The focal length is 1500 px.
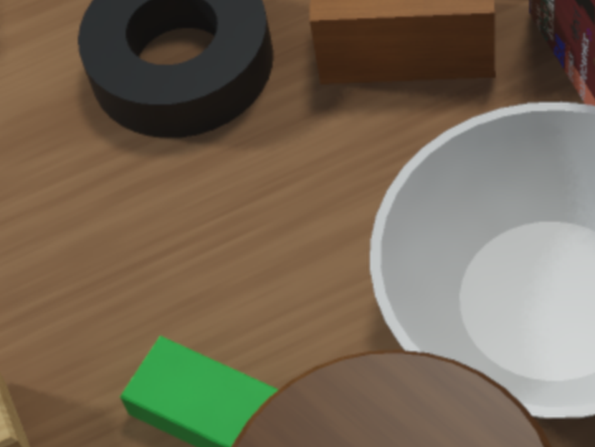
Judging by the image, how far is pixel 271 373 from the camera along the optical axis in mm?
461

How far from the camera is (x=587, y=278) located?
46.1 centimetres

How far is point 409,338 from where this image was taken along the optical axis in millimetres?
425

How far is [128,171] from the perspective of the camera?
1.673ft

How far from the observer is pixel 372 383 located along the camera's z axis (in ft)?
1.08
